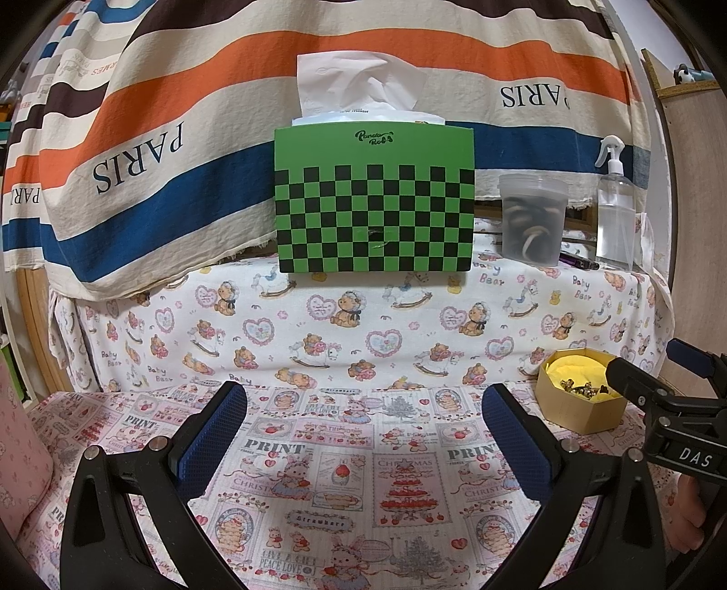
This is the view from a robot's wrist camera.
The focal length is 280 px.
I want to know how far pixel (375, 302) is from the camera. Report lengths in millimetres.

It's 273 mm away.

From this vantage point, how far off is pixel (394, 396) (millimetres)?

The camera is 290 mm from pixel (394, 396).

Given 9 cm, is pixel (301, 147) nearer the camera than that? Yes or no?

no

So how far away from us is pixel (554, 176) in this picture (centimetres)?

Looks like 29.4 cm.

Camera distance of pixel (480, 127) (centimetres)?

I'd estimate 29.5 cm.

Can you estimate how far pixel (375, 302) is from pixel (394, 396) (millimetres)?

About 107 mm apart.

